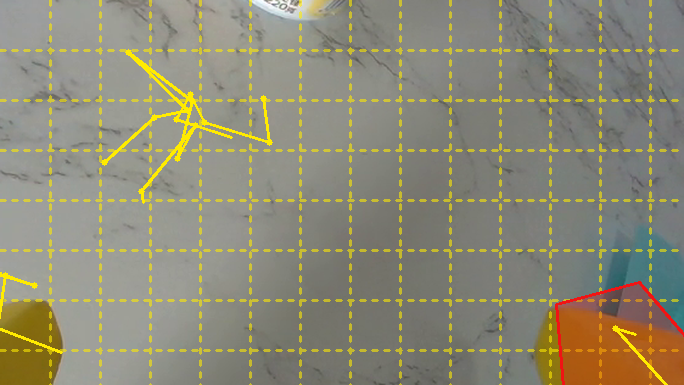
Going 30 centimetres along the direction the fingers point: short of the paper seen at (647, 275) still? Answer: nope
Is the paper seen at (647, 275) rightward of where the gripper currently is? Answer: yep
